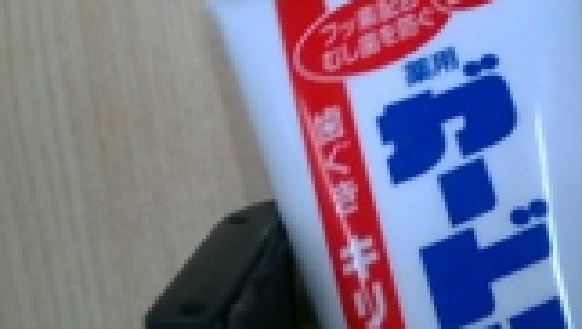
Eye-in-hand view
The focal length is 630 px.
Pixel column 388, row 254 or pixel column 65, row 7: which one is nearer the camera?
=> Pixel column 388, row 254 is the nearer one.
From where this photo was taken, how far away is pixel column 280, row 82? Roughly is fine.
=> Estimated at 81 mm.
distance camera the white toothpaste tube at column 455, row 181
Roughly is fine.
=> Approximately 74 mm.
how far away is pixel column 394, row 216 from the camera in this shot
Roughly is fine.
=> Looks like 75 mm.
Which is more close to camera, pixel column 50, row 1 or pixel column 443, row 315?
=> Pixel column 443, row 315, it seems.
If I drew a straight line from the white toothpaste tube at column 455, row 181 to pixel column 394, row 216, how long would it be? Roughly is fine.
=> Close to 8 mm.
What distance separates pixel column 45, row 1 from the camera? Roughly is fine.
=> Around 124 mm.
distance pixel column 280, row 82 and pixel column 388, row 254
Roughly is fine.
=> Around 25 mm, point to point.
